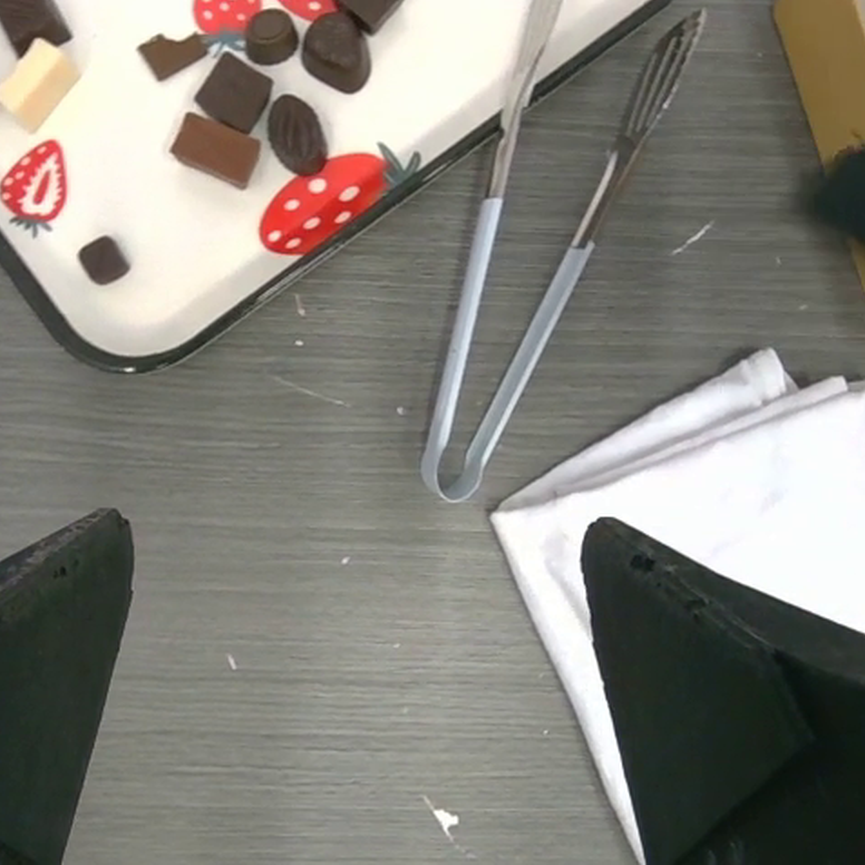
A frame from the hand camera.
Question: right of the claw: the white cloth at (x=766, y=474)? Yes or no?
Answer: yes

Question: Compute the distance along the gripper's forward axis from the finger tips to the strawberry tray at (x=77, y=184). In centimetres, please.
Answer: 23.9 centimetres

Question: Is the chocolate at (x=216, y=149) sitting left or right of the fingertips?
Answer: left

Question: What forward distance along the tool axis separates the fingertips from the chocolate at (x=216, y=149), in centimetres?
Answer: 23.7 centimetres

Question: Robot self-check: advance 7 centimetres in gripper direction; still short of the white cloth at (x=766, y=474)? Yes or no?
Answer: yes

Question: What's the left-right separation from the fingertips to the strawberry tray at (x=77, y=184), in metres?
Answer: 0.132 metres left

